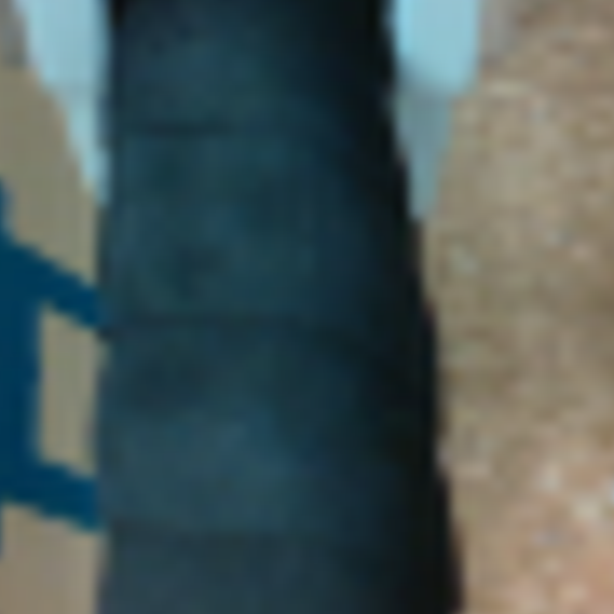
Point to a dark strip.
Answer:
(266, 320)

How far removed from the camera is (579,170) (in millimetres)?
272

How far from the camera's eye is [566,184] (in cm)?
27.2

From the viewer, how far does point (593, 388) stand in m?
0.258

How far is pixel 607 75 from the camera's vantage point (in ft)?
0.905

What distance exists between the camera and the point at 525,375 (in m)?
0.264

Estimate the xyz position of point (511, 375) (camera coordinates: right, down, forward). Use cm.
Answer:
(3.8, 1.2, 26.5)

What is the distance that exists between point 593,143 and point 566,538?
0.075 metres

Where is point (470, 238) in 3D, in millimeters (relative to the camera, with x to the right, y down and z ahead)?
(32, -13, 278)

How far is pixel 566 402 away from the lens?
25.9 centimetres

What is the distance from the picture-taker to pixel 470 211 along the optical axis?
0.917ft

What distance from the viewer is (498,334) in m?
0.269
